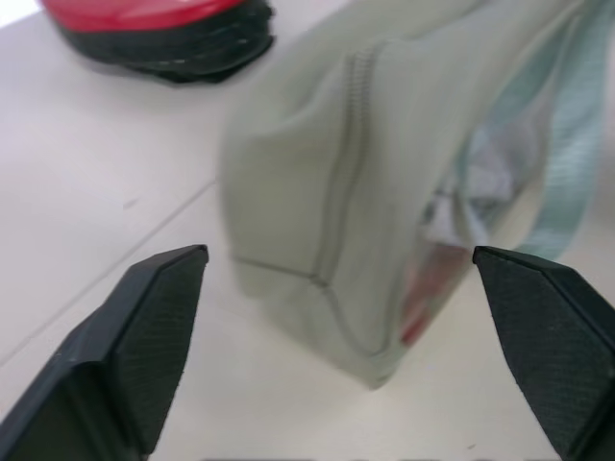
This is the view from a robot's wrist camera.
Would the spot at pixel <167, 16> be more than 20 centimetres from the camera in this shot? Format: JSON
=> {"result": true}
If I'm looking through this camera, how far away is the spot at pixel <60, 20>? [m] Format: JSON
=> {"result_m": 0.354}
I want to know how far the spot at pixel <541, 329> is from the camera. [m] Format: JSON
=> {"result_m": 0.074}
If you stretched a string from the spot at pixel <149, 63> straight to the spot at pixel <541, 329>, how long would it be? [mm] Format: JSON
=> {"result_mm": 383}
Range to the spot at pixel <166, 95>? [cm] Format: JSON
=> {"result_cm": 37.6}
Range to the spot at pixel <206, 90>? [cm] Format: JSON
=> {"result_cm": 37.7}
